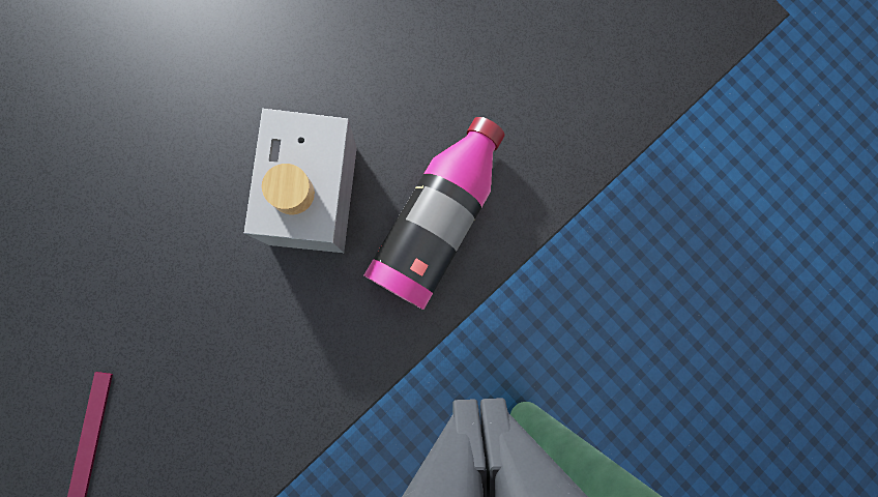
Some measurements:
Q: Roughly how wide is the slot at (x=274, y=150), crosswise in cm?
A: Approx. 0.7 centimetres
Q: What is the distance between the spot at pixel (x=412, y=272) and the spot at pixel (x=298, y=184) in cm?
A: Approx. 10.5 centimetres
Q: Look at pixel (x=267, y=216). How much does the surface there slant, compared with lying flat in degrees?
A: Approx. 0°
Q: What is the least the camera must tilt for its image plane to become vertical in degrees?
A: Approx. 82°
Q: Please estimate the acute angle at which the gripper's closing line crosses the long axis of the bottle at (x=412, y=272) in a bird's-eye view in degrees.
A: Approx. 58°
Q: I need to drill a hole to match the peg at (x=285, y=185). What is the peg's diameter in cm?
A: Approx. 3.2 centimetres
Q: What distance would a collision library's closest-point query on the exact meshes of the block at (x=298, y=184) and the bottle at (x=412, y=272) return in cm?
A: Approx. 2.7 centimetres
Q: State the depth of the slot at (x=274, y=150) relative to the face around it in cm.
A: Approx. 0.5 centimetres
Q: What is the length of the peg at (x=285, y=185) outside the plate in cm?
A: Approx. 2.2 centimetres
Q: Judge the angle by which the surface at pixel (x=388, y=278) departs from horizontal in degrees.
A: Approx. 17°
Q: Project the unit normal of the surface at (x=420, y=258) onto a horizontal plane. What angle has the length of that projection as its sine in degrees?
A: Approx. 12°
